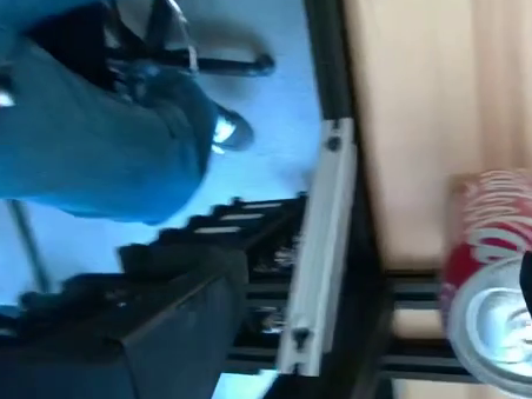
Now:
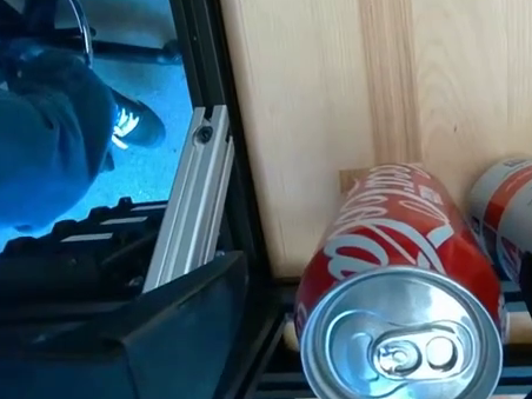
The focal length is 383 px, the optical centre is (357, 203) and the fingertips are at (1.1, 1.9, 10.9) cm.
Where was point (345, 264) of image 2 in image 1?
[489, 251]
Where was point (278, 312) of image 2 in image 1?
[391, 300]
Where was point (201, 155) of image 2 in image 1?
[331, 163]
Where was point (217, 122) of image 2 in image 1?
[344, 133]
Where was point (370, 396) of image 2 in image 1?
[506, 361]
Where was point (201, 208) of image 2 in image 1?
[337, 211]
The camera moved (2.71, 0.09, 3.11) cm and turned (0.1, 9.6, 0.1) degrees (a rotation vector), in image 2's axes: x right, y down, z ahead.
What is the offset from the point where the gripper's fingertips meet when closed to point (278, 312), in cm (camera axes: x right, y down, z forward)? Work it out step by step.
Match in image 1: (391, 300)
Lens distortion: small
Without the rotation = (391, 300) rotated by (-0.1, -9.6, -0.1) degrees = (327, 301)
Shift in x = 327 - 278 = 49 px
Pixels from centre = 327 - 357 = -30 px
Depth = (focal length * move right - pixels from centre * move ahead) / shift = (383 * 2.71 - (-30) * 3.11) / 49 = (1037.93 - (-93.3)) / 49 = 1131.23 / 49 = 23.1 cm
Right of the camera = (x - centre x) * depth / focal length = (278 - 357) * 23.1 / 383 = -4.8 cm
Down from the camera = (y - centre y) * depth / focal length = (312 - 203) * 23.1 / 383 = 6.6 cm
From the fingertips = (right, down, depth) - fingertips = (-4.8, 6.6, 23.1) - (1.1, 1.9, 10.9) = (-5.9, 4.7, 12.2) cm
If I closed now, would that point be between the fingertips? no
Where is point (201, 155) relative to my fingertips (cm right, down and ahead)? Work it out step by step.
Match in image 1: (331, 163)
Lens distortion: small
Without the rotation = (331, 163) rotated by (-0.1, -9.6, -0.1) degrees = (265, 163)
Shift in x = 265 - 201 = 64 px
Pixels from centre = 265 - 357 = -92 px
Depth = (focal length * move right - pixels from centre * move ahead) / shift = (383 * 2.71 - (-92) * 3.11) / 64 = (1037.93 - (-286.12)) / 64 = 1324.05 / 64 = 20.7 cm
Right of the camera = (x - centre x) * depth / focal length = (201 - 357) * 20.7 / 383 = -8.4 cm
Down from the camera = (y - centre y) * depth / focal length = (155 - 203) * 20.7 / 383 = -2.6 cm
From the fingertips = (right, down, depth) - fingertips = (-8.4, -2.6, 20.7) - (1.1, 1.9, 10.9) = (-9.5, -4.5, 9.8) cm
If I closed now, would that point be between the fingertips? no
